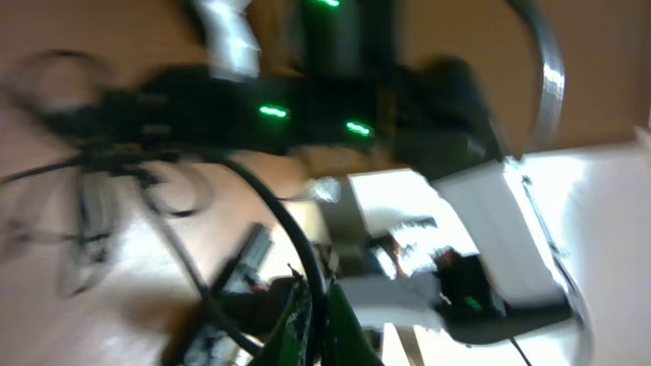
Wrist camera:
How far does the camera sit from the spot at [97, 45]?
Somewhere near 41.7 cm.

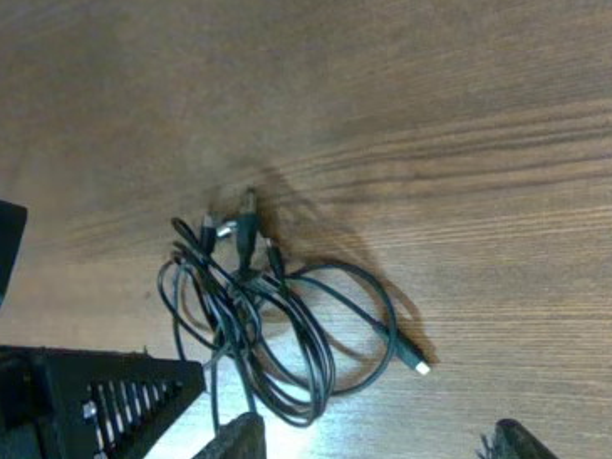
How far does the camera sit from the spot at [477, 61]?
Somewhere near 26.5 cm.

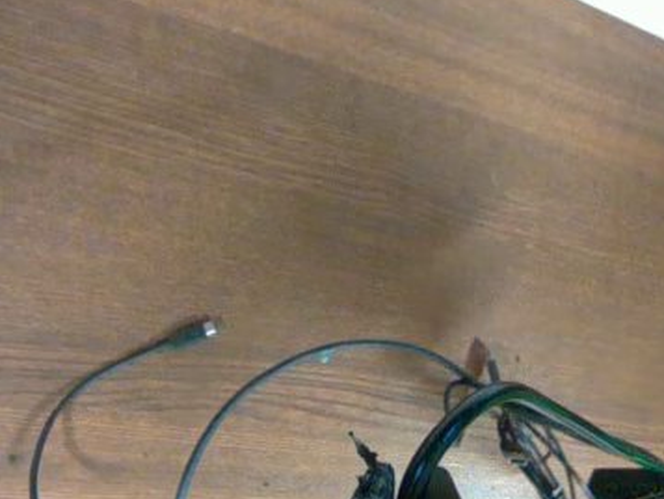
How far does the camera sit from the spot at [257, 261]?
Somewhere near 45.0 cm.

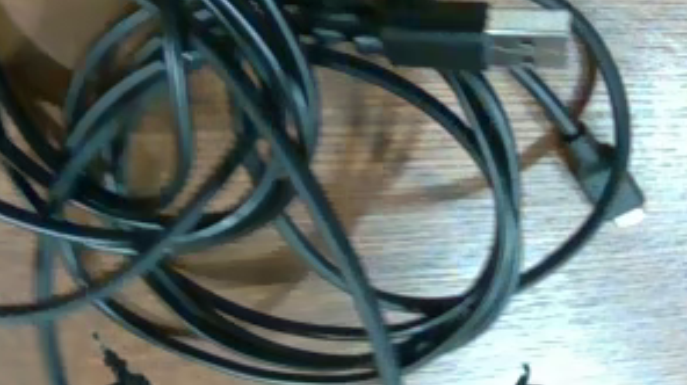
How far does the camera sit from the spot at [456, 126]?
Somewhere near 16.8 cm.

